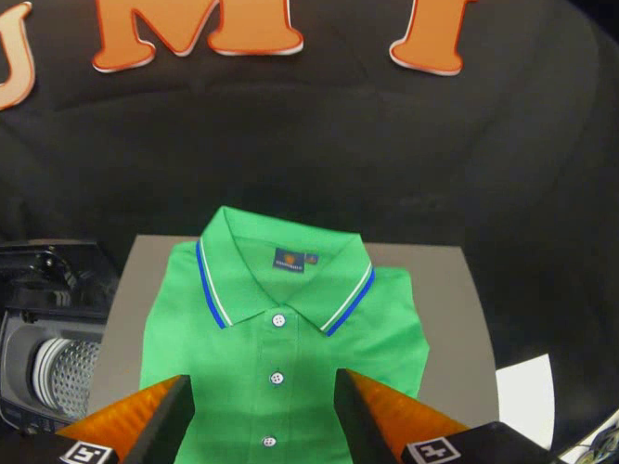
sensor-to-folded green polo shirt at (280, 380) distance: 209 mm
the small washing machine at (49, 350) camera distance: 369 mm
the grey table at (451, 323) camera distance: 309 mm
